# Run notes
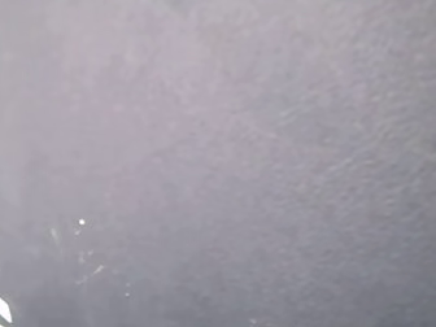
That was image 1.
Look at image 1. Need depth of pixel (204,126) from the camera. Approximately 85 mm
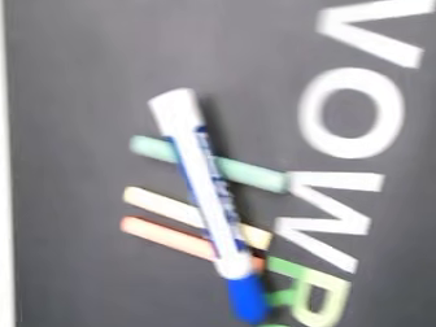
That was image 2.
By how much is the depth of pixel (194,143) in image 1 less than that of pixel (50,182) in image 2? 186 mm
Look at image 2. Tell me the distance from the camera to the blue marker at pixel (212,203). Approximately 211 mm
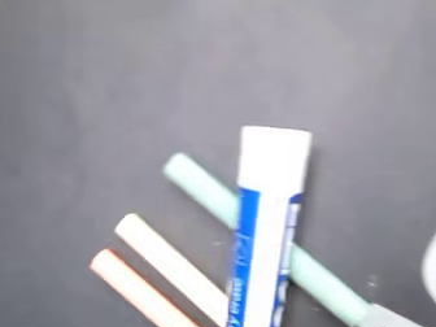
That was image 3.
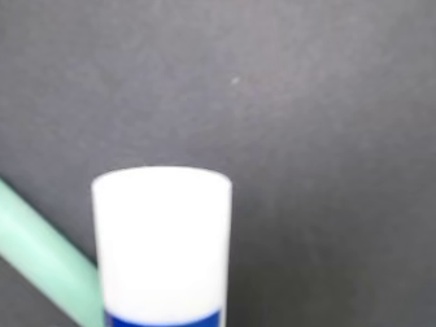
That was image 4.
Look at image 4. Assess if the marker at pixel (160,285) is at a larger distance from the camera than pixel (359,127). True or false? False
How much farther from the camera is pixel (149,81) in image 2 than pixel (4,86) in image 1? 122 mm
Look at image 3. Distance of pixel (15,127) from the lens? Approximately 174 mm
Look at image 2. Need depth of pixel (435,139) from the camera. Approximately 198 mm
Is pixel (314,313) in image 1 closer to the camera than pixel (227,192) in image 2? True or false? True
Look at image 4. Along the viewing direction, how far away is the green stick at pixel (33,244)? Approximately 76 mm
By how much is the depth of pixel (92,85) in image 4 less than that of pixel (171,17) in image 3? 79 mm
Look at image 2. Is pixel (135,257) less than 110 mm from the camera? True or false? False
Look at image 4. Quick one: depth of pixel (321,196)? Approximately 80 mm
